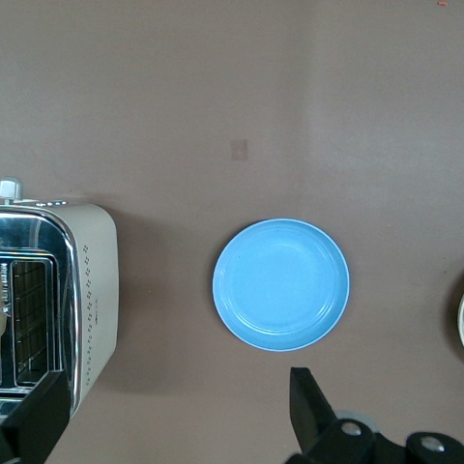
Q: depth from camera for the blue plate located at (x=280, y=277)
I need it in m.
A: 0.561 m
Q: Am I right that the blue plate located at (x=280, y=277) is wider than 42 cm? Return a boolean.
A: False
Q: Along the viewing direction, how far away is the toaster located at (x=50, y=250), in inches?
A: 15.0 in
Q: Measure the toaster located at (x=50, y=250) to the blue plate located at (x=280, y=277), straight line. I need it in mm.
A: 329 mm
